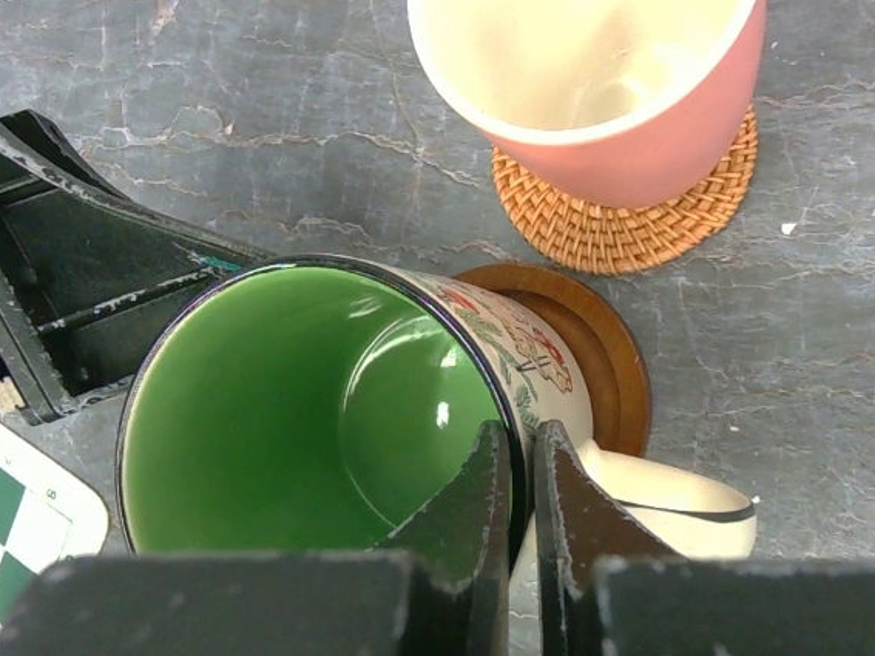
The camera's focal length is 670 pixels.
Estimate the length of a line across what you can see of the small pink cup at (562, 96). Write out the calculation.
Actual size ~ 8.0 cm
Opposite edges: (442, 96), (752, 96)
Apparent size = 752 - 442 = 310 px
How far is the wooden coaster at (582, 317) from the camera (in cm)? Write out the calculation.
Actual size ~ 8.2 cm
Opposite edges: (508, 262), (649, 426)
Apparent size = sqrt((649 - 508)**2 + (426 - 262)**2) = 216 px
Distance = focal length * actual size / apparent size = 670 * 8.2 / 216 = 25.4 cm
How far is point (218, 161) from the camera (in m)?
0.314
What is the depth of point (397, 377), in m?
0.204
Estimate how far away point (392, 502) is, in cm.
20.5
